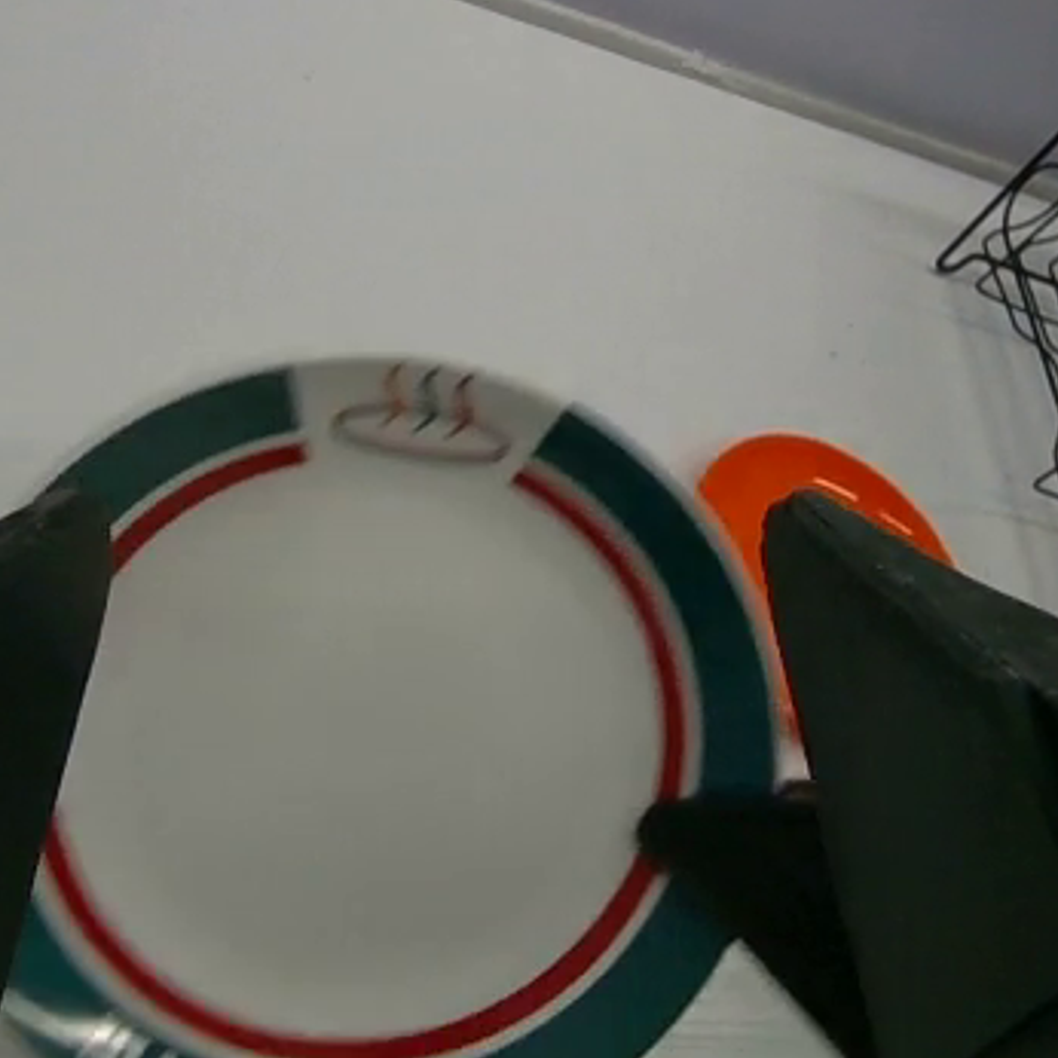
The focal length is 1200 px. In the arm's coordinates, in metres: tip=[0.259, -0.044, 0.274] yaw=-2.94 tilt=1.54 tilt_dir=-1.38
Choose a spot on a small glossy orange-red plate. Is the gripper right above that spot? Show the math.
Small glossy orange-red plate: pixel (762, 469)
Going straight down, the gripper lands at: (108, 951)
Offset right in the image ≈ 0.256 m
Offset up in the image ≈ 0.224 m
Image right, in the arm's axes = (cos(yaw), sin(yaw)) = (cos(-2.94), sin(-2.94)) = (-0.980, -0.200)
Image up, in the arm's axes = (-sin(yaw), cos(yaw)) = (0.200, -0.980)
Move = offset right × image right + offset up × image up = 0.256 × (-0.980, -0.200) + 0.224 × (0.200, -0.980) = (-0.206, -0.271) m
New position = tip + move = (0.259, -0.044) + (-0.206, -0.271) = (0.053, -0.315) m
Distance to move = √((-0.206)² + (-0.271)²) = 0.340 m
Lined up (within 0.02 m)? 0.340 ≥ 0.02, so no
